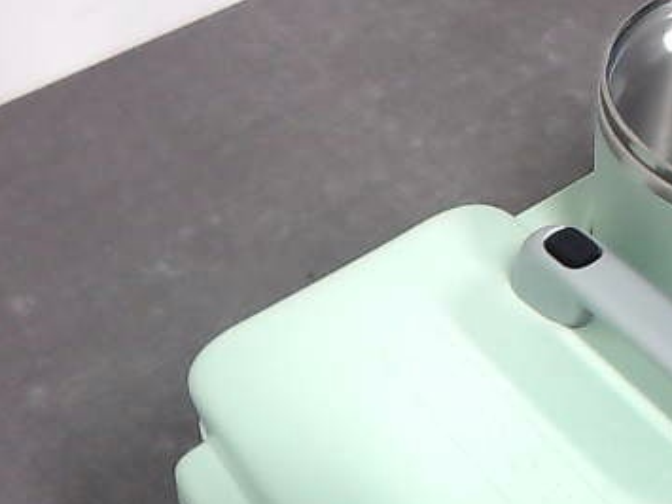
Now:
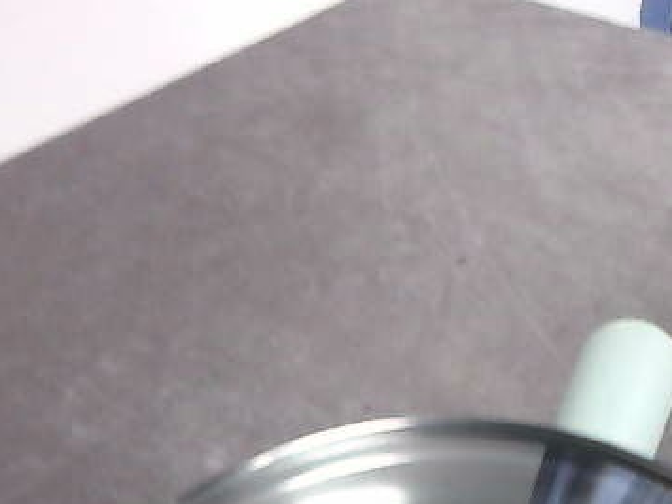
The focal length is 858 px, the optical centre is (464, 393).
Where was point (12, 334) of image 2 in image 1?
[510, 0]
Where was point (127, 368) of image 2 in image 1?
[580, 27]
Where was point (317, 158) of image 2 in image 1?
out of view
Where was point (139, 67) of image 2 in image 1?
out of view
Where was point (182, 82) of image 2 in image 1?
out of view
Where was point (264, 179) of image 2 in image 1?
out of view
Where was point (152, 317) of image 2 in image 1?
out of view
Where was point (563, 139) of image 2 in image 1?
out of view
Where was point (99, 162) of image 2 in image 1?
out of view
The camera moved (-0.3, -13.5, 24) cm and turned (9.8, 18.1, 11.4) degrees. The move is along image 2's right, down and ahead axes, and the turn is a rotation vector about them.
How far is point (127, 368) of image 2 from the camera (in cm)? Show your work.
Match in image 1: (580, 27)
Lens distortion: small
With the camera's turn undone = (580, 27) rotated by (-9.8, -18.1, -11.4) degrees = (250, 197)
Parallax in y = 197 − 368 = -171 px
Pixels from centre = 197 − 393 = -196 px
Depth = (focal length × move down − pixels from centre × move ahead) ÷ parallax = (858 × (-13.5) − (-196) × 24) ÷ (-171) = (-11583 − (-4704)) ÷ (-171) = -6879 ÷ (-171) = 40.2 cm
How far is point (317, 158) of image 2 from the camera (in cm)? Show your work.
Match in image 1: out of view, so can't triangulate
Depth by eye ≈ 55.5 cm
